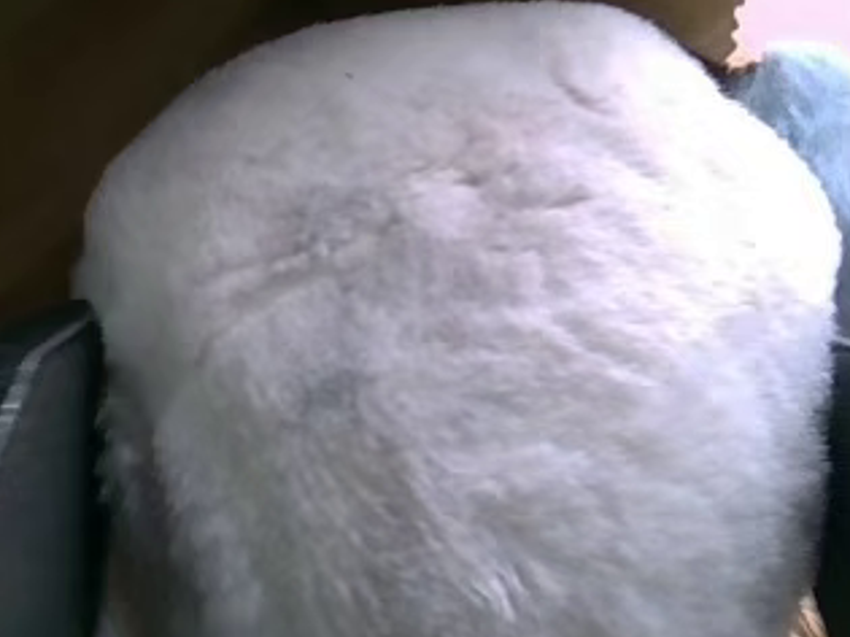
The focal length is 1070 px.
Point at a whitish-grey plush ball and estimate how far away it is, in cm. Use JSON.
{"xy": [462, 352], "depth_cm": 7.7}
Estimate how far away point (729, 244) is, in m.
0.081
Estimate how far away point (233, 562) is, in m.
0.076
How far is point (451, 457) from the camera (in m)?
0.073
